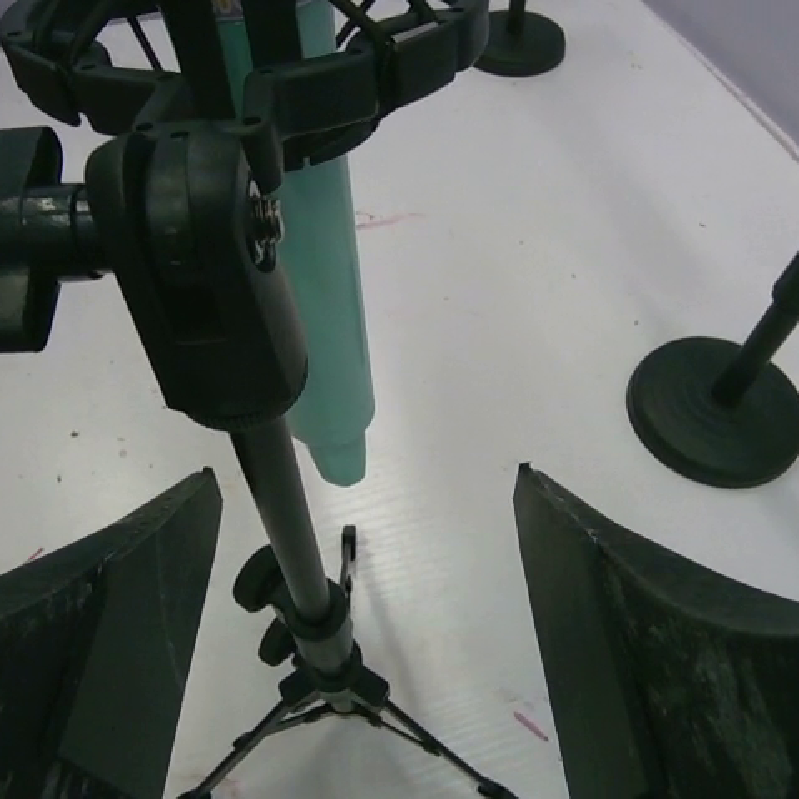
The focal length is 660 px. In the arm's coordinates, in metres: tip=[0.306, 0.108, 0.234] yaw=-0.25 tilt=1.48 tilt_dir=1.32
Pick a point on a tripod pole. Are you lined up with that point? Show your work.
Tripod pole: pixel (285, 516)
Where the gripper would land if lowered vertically: (372, 692)
Error right in the picture ≈ -0.016 m
Error up in the picture ≈ -0.010 m (as if seen from straight overhead; perspective puts the point's pixel above the landing spot)
Picture right, in the arm's axes = (cos(yaw), sin(yaw)) = (cos(-0.25), sin(-0.25)) = (0.969, -0.247)
Picture up, in the arm's axes = (-sin(yaw), cos(yaw)) = (0.247, 0.969)
Move = error right * picture right + error up * picture up = -0.016 * (0.969, -0.247) + (-0.010) * (0.247, 0.969) = (-0.018, -0.006) m
Target = tip + move = (0.306, 0.108) + (-0.018, -0.006) = (0.288, 0.102) m
Length of the move = sqrt((-0.018)^2 + (-0.006)^2) = 0.019 m
Lined up (within 0.02 m)? 0.019 < 0.02, so yes
